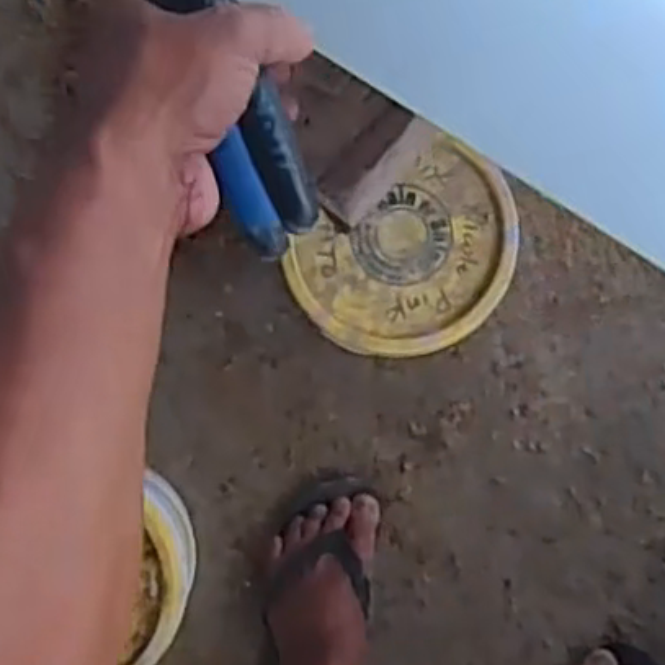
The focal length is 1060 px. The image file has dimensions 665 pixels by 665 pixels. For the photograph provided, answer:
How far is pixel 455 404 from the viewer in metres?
1.082

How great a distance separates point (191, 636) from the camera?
1.075 m

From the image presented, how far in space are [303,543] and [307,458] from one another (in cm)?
9.2

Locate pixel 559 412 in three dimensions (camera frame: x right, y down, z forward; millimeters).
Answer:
(229, 80, 1079)

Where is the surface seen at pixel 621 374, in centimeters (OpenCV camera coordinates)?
(29.2, 4.2, 107.7)

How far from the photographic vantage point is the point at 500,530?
42.90 inches

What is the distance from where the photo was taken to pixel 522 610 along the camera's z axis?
1.089 m

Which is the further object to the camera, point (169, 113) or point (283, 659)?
point (283, 659)

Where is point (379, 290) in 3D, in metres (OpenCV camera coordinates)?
(0.040, -0.036, 0.894)

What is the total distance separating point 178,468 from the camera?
1082 millimetres

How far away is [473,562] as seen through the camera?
43.08 inches

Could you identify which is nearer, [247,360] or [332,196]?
[332,196]

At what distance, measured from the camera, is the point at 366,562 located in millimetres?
1051

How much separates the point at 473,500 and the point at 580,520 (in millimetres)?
109

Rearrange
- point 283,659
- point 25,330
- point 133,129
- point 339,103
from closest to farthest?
point 25,330 < point 133,129 < point 339,103 < point 283,659

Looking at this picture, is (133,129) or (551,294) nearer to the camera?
(133,129)

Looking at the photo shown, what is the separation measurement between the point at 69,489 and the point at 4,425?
0.026 meters

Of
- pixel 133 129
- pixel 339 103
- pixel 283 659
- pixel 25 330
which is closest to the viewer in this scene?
pixel 25 330

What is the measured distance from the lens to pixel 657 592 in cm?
108.3

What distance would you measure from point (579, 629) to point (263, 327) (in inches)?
17.25

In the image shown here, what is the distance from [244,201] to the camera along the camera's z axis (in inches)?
17.45

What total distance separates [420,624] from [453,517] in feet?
0.376

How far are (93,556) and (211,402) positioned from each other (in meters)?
0.787
